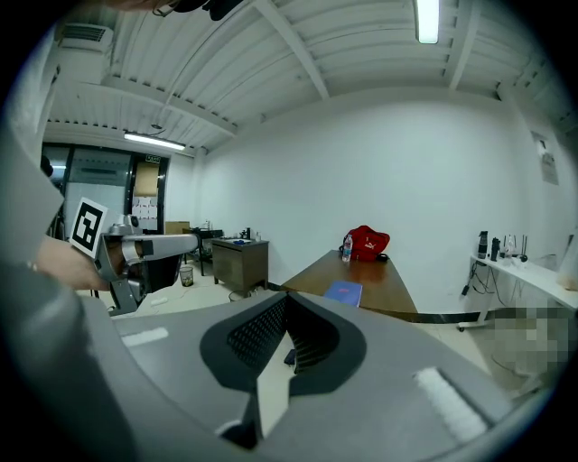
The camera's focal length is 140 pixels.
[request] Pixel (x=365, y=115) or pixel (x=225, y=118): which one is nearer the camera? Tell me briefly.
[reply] Pixel (x=365, y=115) sits closer.
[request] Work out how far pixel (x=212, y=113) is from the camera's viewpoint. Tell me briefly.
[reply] 1.72 m from the camera.
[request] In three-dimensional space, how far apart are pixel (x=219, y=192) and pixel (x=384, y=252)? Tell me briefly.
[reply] ~2.80 m
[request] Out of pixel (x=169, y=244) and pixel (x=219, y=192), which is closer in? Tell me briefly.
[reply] Pixel (x=169, y=244) is closer to the camera.
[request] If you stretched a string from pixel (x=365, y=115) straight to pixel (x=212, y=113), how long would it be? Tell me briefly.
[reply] Just about 2.33 m.
